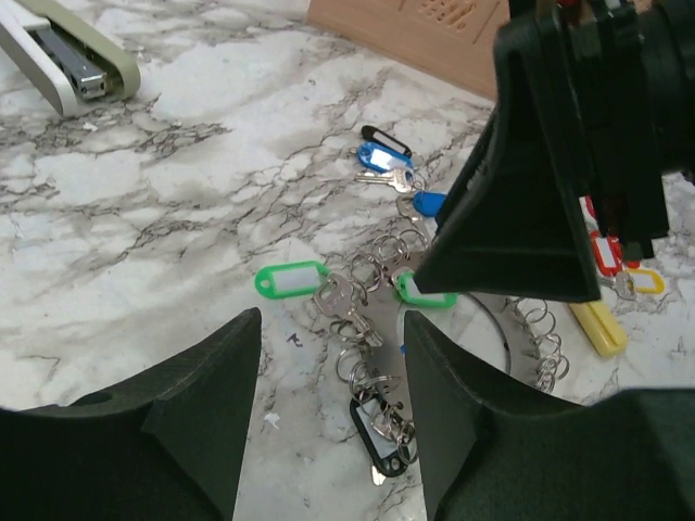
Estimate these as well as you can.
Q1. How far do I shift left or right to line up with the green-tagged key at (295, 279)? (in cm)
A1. left: 2.8 centimeters

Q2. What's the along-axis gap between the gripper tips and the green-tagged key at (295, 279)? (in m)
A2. about 0.085 meters

